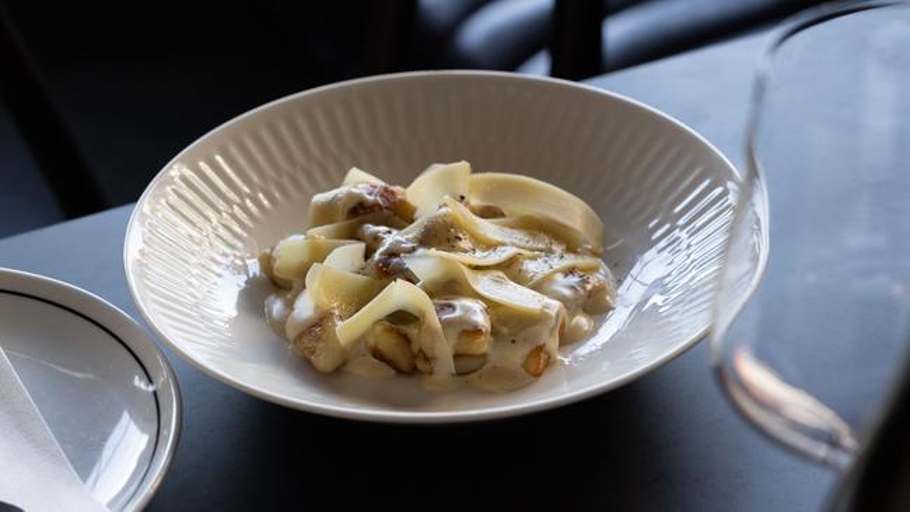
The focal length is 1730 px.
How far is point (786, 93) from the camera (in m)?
0.453
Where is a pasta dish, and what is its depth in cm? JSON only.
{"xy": [441, 279], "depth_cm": 63.6}
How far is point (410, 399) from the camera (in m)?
0.622
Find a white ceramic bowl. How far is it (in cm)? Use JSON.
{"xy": [398, 143], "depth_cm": 76.3}
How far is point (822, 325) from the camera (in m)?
0.442
